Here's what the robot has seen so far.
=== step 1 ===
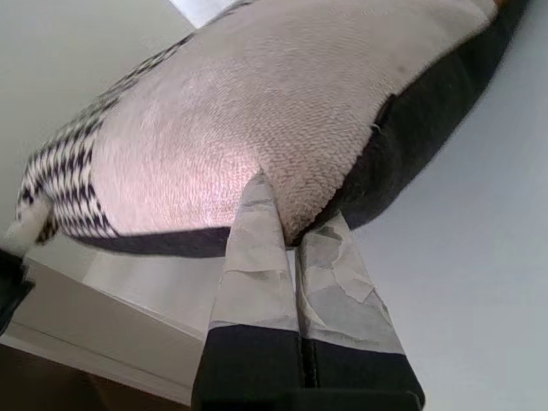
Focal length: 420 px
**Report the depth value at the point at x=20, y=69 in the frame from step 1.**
0.539 metres

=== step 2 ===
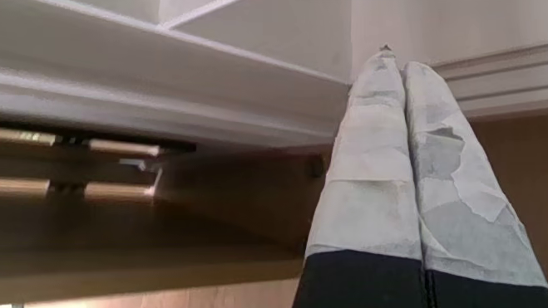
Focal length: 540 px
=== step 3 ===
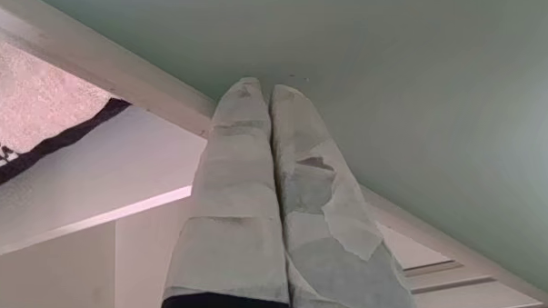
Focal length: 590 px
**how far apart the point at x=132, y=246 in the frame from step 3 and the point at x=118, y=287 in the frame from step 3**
0.077 metres

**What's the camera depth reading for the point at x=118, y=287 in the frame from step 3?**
1.049 metres

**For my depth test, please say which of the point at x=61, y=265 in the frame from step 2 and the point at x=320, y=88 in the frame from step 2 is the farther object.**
the point at x=320, y=88 in the frame from step 2

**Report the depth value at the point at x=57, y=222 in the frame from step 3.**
0.497 metres

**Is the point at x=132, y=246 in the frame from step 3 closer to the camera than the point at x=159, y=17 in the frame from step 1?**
nope

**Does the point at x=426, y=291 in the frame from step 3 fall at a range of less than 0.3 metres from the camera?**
nope

